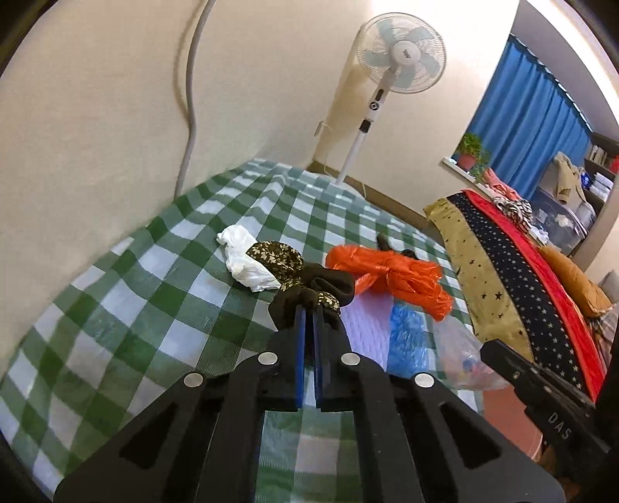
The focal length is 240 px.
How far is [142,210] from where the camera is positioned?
0.219 metres

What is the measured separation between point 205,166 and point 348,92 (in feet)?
4.128

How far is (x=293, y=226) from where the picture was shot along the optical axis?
1.111 ft

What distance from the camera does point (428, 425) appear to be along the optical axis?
1.93 inches

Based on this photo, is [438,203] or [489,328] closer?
[489,328]

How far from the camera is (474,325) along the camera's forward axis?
0.530 metres

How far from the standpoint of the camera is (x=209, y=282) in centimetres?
20.4

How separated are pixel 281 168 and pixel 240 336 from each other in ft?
1.241

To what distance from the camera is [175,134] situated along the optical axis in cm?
21.3

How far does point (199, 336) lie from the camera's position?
16.7 cm

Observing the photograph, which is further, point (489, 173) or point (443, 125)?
point (489, 173)

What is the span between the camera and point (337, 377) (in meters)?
0.075

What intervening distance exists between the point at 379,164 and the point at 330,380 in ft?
4.965

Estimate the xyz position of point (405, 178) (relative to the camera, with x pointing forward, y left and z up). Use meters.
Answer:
(1.410, -0.625, 0.482)

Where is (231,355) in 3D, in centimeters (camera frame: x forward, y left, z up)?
(16.8, 6.1, -8.1)

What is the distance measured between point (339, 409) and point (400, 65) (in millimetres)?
1230

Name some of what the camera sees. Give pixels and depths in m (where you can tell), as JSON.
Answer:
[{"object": "dark brown floral fabric scrunchie", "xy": [309, 288]}, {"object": "fan", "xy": [400, 61], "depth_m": 0.751}]

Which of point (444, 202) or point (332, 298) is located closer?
point (332, 298)
